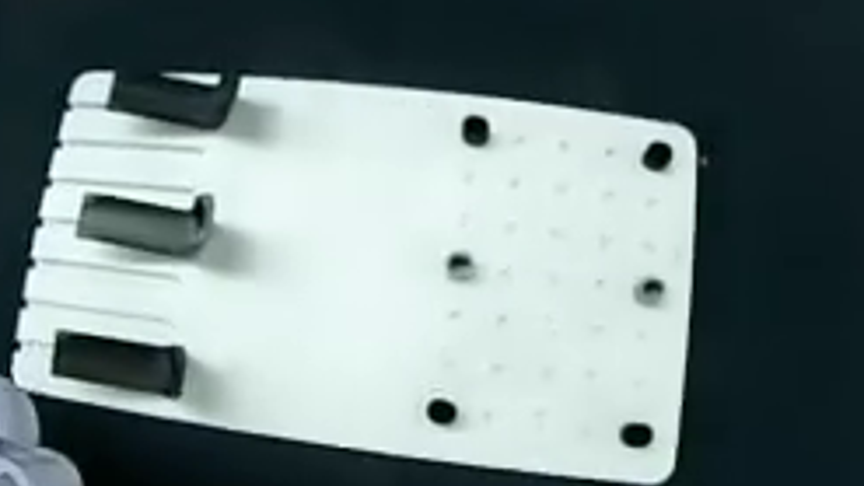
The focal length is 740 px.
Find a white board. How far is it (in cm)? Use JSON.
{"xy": [330, 316], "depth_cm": 30.7}
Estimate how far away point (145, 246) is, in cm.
29.4
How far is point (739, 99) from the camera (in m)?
0.319
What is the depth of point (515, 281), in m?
0.305
